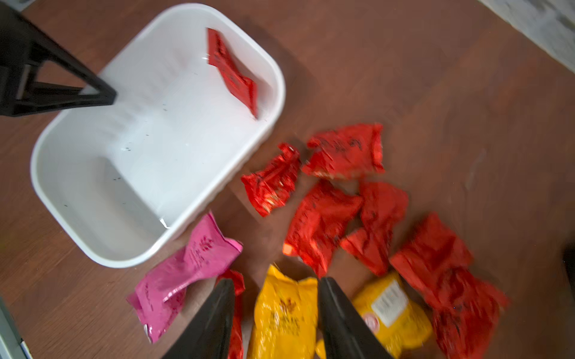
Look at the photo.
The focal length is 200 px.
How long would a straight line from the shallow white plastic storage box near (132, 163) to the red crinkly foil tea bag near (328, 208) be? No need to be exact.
As the crow flies, the shallow white plastic storage box near (132, 163) to the red crinkly foil tea bag near (328, 208) is 25 cm.
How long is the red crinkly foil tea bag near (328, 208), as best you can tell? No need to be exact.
The physical length of the red crinkly foil tea bag near (328, 208) comes to roughly 8 cm.
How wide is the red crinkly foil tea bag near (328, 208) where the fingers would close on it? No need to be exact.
The true width of the red crinkly foil tea bag near (328, 208) is 6 cm.
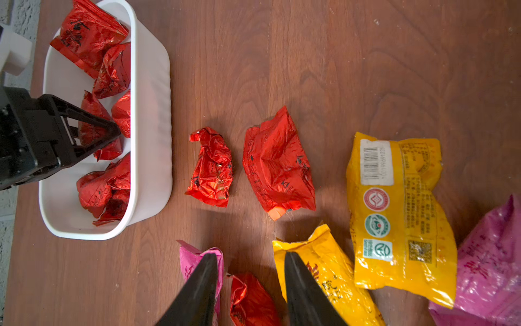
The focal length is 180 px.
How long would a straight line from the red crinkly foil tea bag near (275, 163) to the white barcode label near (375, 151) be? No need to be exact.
As the crow flies, the red crinkly foil tea bag near (275, 163) to the white barcode label near (375, 151) is 8 cm.
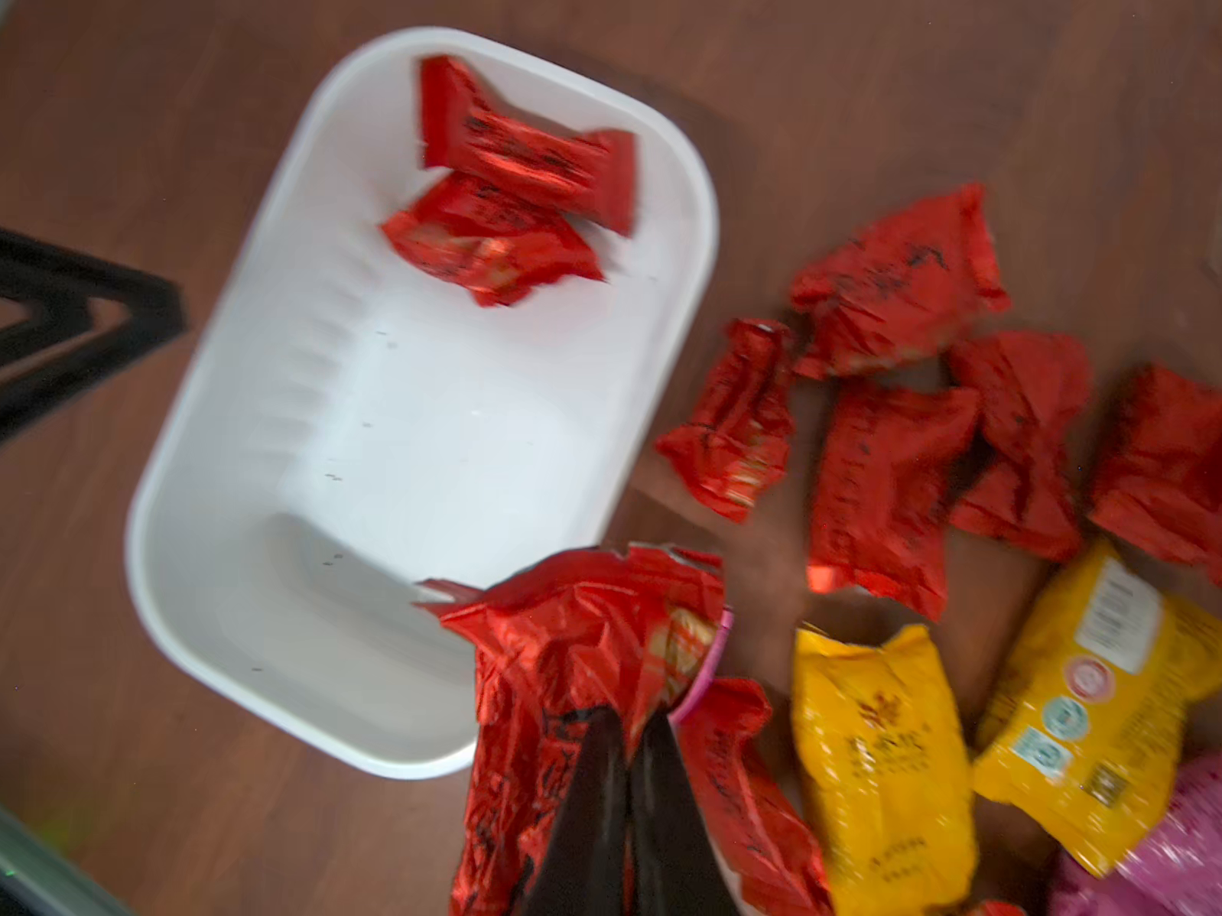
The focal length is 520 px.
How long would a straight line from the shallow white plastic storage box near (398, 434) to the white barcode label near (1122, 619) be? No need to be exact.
As the crow flies, the shallow white plastic storage box near (398, 434) to the white barcode label near (1122, 619) is 32 cm.
